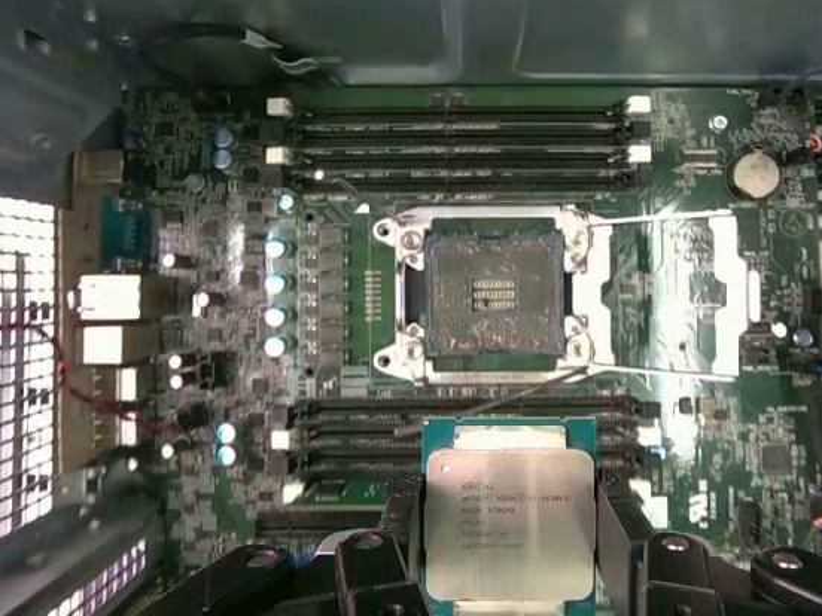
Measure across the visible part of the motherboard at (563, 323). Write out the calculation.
Real span ≈ 28.4 cm
Edge pixels: (161, 331), (818, 319)
Span in the image = √((818 − 161)² + (331 − 319)²) = 657 px
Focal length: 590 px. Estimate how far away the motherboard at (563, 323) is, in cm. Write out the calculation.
Distance = focal length × real span ÷ span in the image = 590 × 28.4 ÷ 657 = 25.5 cm
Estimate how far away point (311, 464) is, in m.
0.245
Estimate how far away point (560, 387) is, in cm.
25.2
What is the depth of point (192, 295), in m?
0.252
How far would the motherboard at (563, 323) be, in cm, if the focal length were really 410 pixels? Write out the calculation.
Distance = focal length × real span ÷ span in the image = 410 × 28.4 ÷ 657 = 17.7 cm
